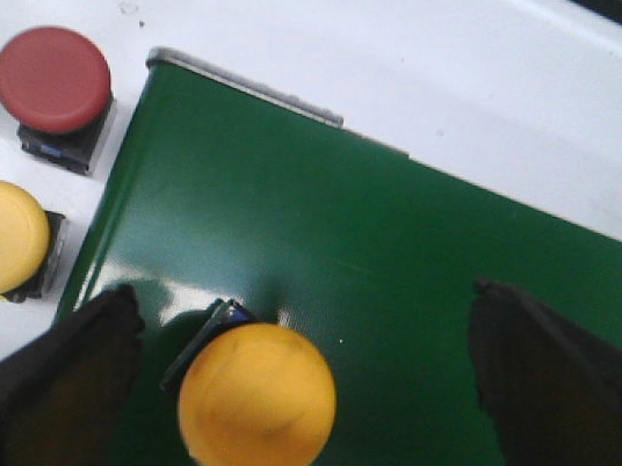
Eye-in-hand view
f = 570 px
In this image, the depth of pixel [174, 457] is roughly 20.3cm.
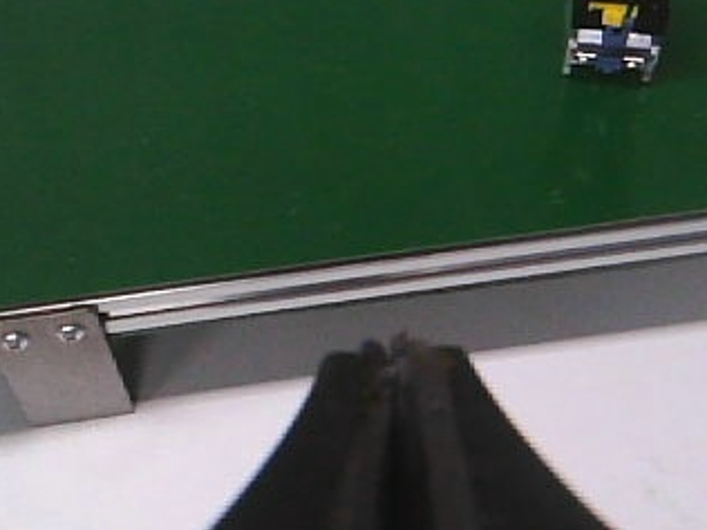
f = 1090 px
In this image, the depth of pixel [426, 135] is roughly 35.1cm.
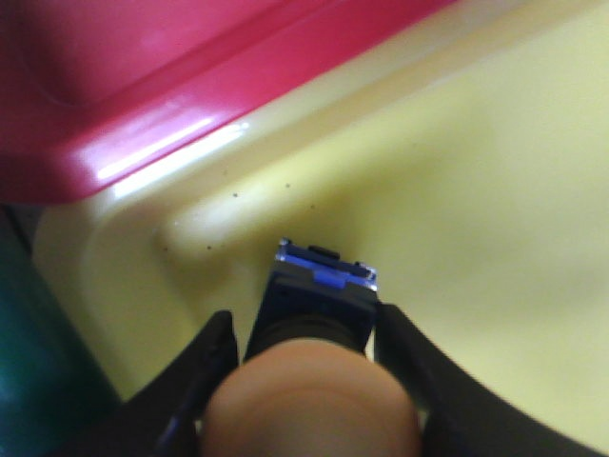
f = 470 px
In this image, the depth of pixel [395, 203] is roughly 15.7cm.
